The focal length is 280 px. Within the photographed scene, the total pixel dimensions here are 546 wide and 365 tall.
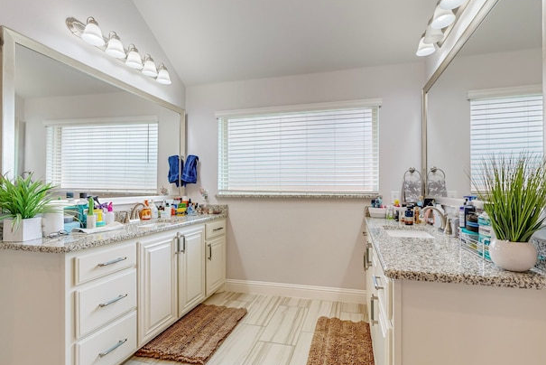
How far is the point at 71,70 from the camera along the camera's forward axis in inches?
77.4

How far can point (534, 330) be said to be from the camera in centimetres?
95

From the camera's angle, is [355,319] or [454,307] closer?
[454,307]

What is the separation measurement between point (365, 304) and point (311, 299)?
0.53 meters

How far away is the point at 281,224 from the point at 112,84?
2.02 m

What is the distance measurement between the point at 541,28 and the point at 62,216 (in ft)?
8.40

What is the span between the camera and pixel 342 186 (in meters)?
2.88

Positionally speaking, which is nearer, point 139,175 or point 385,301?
point 385,301

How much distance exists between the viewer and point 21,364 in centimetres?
143

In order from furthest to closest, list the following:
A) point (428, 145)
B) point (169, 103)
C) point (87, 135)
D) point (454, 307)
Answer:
point (169, 103), point (428, 145), point (87, 135), point (454, 307)

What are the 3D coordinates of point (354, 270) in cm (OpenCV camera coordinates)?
(81, 88, 280)

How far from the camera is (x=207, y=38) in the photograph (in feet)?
8.91

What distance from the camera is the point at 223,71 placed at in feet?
9.95

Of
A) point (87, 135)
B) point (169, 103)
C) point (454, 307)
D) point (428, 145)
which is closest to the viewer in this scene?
point (454, 307)

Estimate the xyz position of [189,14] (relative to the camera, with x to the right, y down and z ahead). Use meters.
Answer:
(-0.76, -1.51, 2.52)

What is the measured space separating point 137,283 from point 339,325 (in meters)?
1.61

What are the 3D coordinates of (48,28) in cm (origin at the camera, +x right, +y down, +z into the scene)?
(-146, -100, 180)

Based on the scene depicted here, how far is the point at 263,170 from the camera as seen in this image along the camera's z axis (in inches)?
122

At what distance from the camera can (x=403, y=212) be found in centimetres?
241

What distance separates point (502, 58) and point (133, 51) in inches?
100.0

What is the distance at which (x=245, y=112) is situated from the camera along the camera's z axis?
3.10 meters

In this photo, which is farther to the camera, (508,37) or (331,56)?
(331,56)

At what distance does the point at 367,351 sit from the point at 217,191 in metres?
2.09
